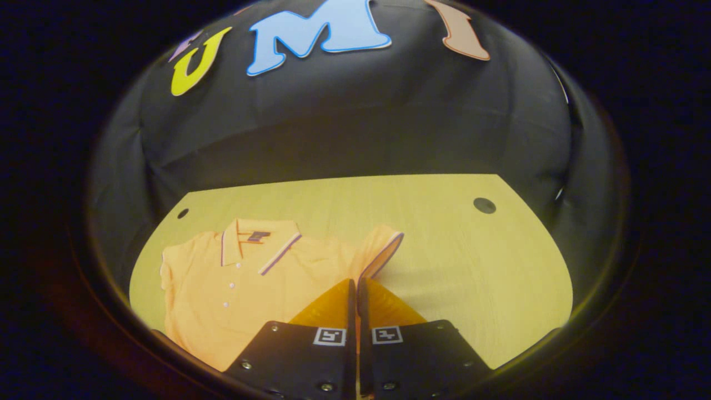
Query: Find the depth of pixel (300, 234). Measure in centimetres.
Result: 29.3 cm.
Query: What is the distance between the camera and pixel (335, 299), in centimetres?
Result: 10.6 cm.
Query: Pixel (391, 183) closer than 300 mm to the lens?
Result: No.
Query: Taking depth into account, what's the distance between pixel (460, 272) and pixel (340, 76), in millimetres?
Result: 458 mm.
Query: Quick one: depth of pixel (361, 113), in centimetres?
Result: 33.9 cm.
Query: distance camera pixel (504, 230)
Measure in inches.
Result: 9.5 in.
